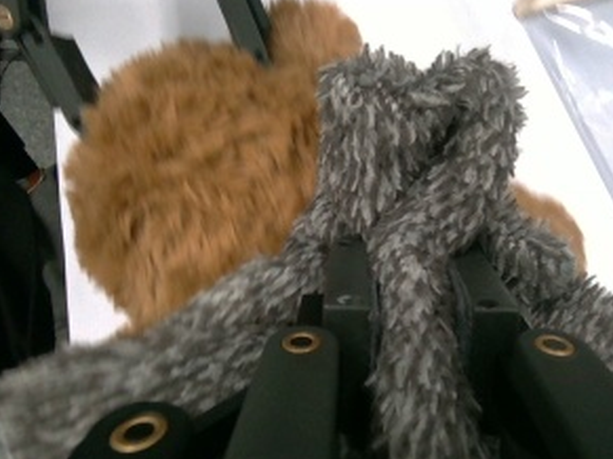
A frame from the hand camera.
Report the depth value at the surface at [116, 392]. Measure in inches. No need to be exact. 3 in
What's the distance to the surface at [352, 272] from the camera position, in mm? 84 mm
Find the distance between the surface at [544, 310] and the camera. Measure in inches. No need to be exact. 4 in
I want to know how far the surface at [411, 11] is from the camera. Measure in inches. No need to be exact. 12 in
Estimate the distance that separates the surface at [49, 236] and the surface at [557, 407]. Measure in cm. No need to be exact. 40 cm
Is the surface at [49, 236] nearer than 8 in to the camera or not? nope
